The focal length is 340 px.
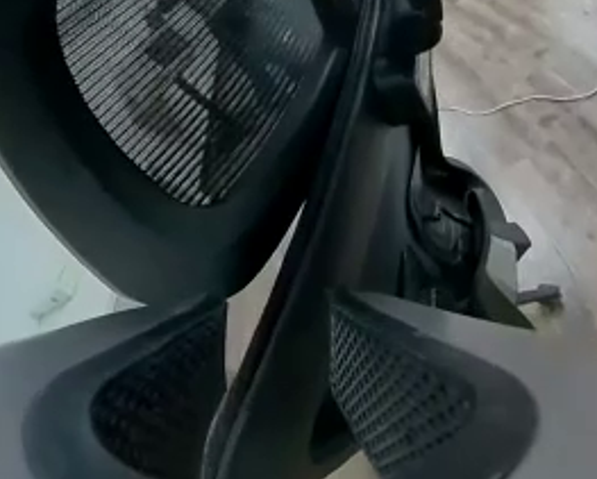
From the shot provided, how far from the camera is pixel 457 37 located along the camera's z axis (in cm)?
137.0

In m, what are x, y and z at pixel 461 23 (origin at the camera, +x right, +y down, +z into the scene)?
(0.843, -1.006, 1.373)

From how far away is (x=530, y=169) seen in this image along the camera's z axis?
39.42 inches

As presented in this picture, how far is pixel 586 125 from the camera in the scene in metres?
0.896

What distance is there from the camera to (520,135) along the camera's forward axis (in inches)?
41.38

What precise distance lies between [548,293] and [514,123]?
0.603m

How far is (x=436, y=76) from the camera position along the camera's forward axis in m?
1.382

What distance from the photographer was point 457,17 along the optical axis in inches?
55.47

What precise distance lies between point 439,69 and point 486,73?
0.247 metres

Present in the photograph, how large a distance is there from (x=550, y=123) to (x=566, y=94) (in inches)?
5.34

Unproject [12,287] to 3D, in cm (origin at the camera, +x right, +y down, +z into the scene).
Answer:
(-103.1, 24.9, 108.4)

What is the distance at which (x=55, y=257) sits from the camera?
128.2cm

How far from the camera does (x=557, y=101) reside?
983mm

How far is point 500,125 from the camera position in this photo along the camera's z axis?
43.82 inches

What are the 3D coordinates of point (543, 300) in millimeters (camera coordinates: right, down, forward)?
(661, 206, 876)
